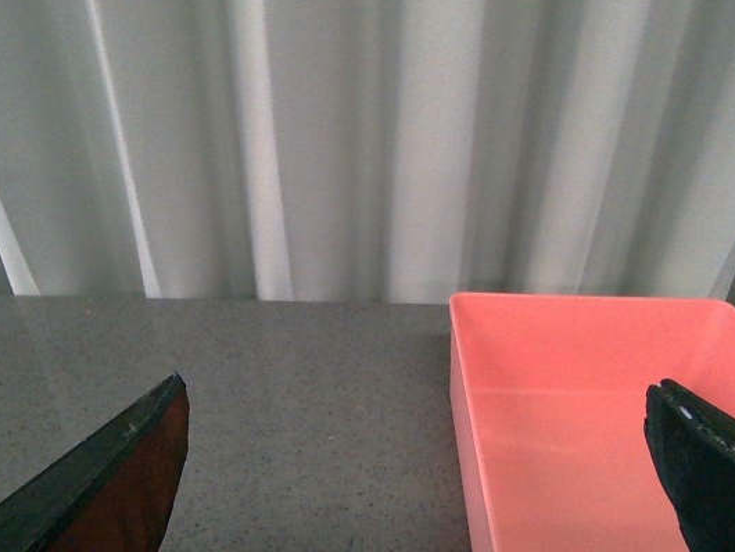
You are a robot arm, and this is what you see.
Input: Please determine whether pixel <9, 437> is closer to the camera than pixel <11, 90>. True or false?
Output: true
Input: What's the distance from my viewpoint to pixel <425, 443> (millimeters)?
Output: About 458 millimetres.
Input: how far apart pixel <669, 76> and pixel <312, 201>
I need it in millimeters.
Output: The distance is about 380 millimetres.
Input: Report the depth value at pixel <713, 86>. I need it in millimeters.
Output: 533 millimetres, roughly.
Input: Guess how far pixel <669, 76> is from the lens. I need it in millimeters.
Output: It's 543 millimetres away.
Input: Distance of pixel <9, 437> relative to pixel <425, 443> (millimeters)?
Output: Just about 349 millimetres.
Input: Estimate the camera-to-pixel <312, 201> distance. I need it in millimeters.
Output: 593 millimetres.
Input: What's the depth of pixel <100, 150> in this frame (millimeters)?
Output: Roughly 595 millimetres.
